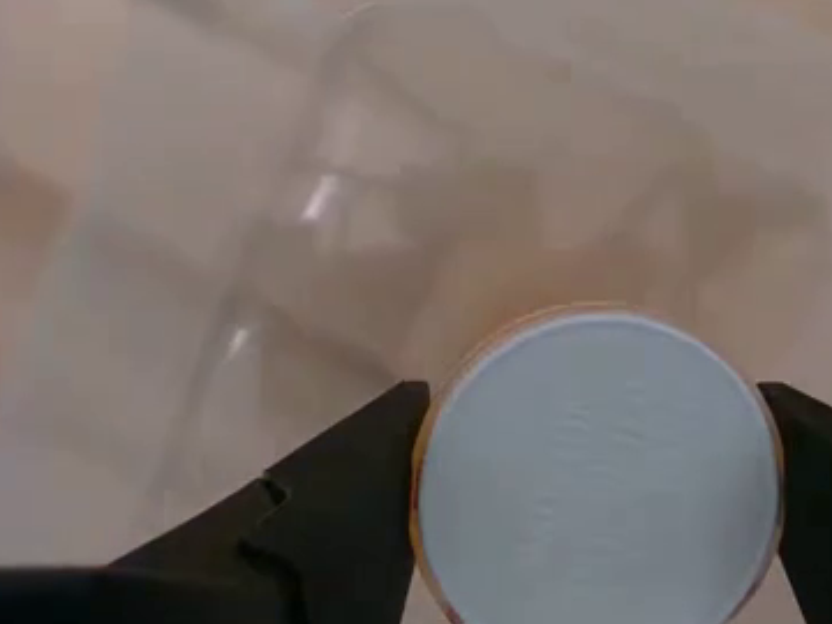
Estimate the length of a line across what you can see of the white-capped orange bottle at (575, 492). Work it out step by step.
True size: about 4.3 cm
Opposite edges: (414, 492), (780, 492)
Apparent size = 780 - 414 = 366 px
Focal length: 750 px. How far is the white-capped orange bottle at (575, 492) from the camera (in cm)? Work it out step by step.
Distance from the camera = focal length * true size / apparent size = 750 * 4.3 / 366 = 8.8 cm
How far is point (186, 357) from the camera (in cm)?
15.2
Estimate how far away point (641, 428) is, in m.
0.087
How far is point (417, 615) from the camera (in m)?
0.161
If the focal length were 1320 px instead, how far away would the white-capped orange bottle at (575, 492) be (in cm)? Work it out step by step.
Distance from the camera = focal length * true size / apparent size = 1320 * 4.3 / 366 = 15.5 cm
